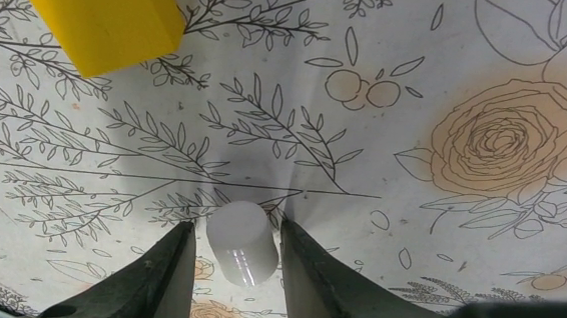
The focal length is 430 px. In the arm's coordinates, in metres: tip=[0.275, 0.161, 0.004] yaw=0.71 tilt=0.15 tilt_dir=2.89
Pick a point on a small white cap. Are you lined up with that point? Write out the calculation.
Small white cap: pixel (243, 247)
Where the gripper would land: (237, 228)
Error right in the image ≈ 0.004 m
Error up in the image ≈ 0.005 m, ignoring height (the point only appears below the landing spot because of the viewpoint)
Image right, in the arm's axes = (cos(yaw), sin(yaw)) = (cos(0.71), sin(0.71)) = (0.758, 0.652)
Image up, in the arm's axes = (-sin(yaw), cos(yaw)) = (-0.652, 0.758)
Move = error right · image right + error up · image up = 0.004 · (0.758, 0.652) + 0.005 · (-0.652, 0.758) = (0.000, 0.006) m
New position = tip + move = (0.275, 0.161) + (0.000, 0.006) = (0.275, 0.167) m
Length of the move = √(0.000² + 0.006²) = 0.006 m
Lined up (within 0.02 m)? 0.006 < 0.02, so yes
